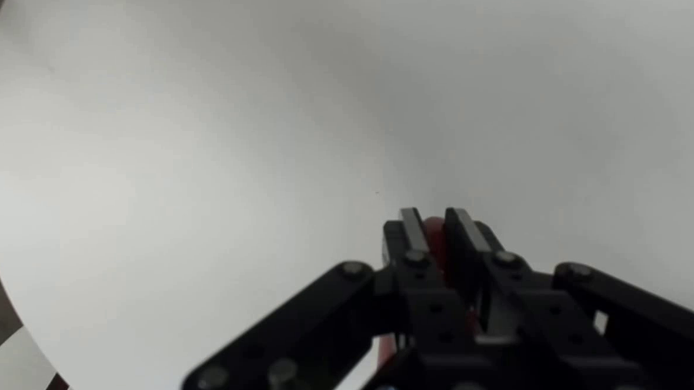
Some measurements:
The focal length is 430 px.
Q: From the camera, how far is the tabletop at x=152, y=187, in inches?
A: 19.0
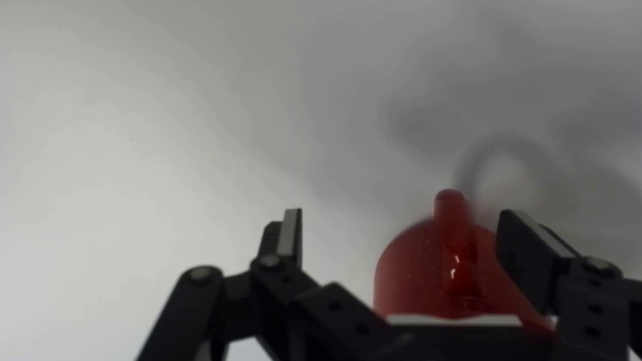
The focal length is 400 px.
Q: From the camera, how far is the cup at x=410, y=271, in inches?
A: 7.8
